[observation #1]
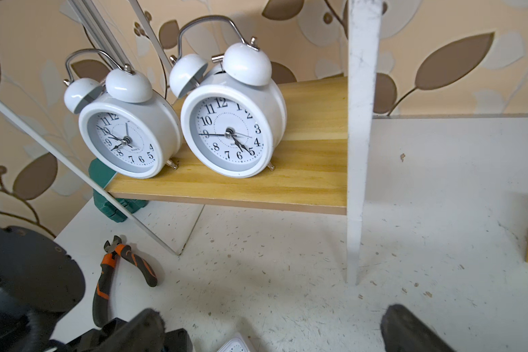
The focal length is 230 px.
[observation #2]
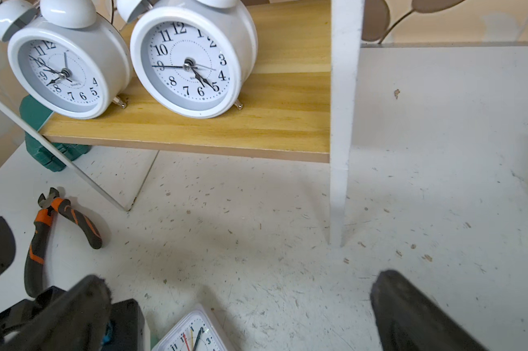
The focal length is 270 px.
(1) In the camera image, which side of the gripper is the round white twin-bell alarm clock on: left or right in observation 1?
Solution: Left.
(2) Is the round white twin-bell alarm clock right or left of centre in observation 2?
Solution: Left.
